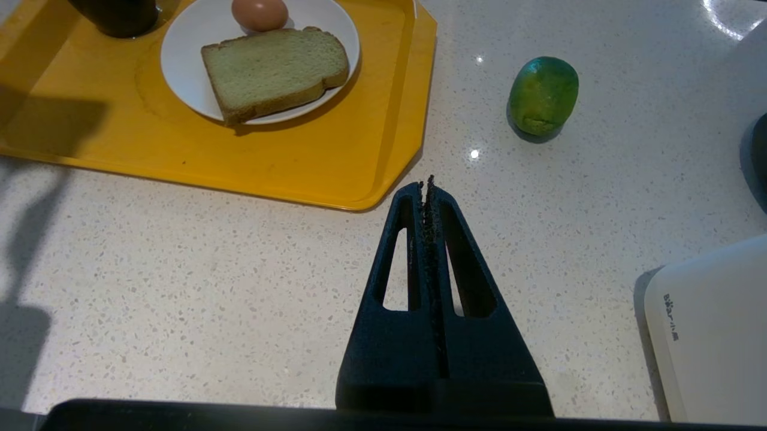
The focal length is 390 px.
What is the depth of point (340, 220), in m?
0.329
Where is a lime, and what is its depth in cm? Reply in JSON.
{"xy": [543, 94], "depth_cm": 33.3}
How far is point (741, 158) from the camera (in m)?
0.384
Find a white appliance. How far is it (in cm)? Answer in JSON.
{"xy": [713, 336], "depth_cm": 23.7}
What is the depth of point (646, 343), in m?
0.303
